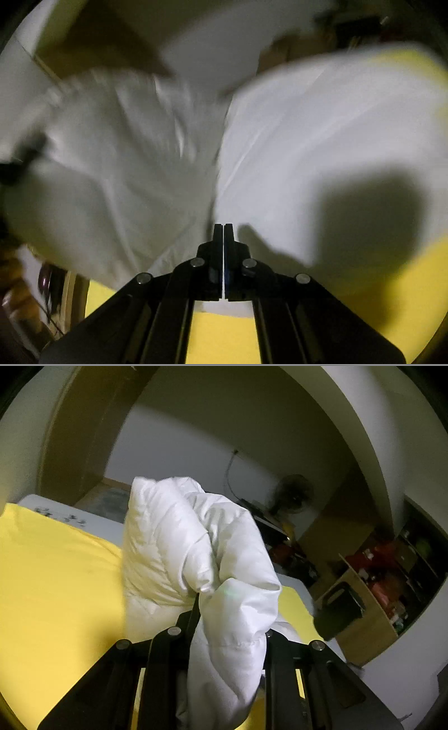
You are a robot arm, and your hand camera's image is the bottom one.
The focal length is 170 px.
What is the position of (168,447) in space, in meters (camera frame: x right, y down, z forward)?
(-0.586, -1.151, 1.564)

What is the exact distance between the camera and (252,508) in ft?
6.20

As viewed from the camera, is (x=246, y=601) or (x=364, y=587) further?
(x=364, y=587)

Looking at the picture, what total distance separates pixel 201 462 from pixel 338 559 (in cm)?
220.9

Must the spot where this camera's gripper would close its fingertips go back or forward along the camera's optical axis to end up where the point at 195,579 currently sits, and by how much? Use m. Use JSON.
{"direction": "back", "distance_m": 0.027}

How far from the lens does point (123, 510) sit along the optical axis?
4.179 ft

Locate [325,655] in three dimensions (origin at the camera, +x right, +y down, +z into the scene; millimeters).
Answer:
(49, 47, 60)

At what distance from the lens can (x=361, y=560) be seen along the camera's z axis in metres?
1.61

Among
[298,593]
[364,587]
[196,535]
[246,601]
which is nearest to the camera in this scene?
[246,601]

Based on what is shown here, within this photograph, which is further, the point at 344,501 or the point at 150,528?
the point at 344,501

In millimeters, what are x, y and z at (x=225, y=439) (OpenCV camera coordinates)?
(33, -1272, 1633)

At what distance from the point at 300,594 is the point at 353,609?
340 millimetres

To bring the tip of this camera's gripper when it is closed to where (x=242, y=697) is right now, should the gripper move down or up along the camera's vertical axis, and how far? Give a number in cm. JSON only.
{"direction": "down", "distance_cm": 2.8}

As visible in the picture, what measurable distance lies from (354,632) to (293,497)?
1.71m

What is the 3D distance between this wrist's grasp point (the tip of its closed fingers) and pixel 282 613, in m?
0.60

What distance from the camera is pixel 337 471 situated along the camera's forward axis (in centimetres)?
210.1

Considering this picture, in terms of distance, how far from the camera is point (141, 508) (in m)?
0.12

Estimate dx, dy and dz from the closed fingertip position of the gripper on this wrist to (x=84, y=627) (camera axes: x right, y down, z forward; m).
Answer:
(-0.254, 0.101, 0.095)

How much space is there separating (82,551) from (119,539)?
0.14 meters

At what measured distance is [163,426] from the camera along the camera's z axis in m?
1.39

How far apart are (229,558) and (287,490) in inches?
80.99

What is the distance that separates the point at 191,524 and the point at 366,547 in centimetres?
245.6

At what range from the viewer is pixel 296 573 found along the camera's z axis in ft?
7.02

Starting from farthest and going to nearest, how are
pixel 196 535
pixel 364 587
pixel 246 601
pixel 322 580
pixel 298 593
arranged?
pixel 322 580, pixel 364 587, pixel 298 593, pixel 196 535, pixel 246 601

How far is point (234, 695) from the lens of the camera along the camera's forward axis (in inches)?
2.27

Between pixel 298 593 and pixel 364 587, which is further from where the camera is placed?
pixel 364 587

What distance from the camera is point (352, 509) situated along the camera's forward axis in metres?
2.04
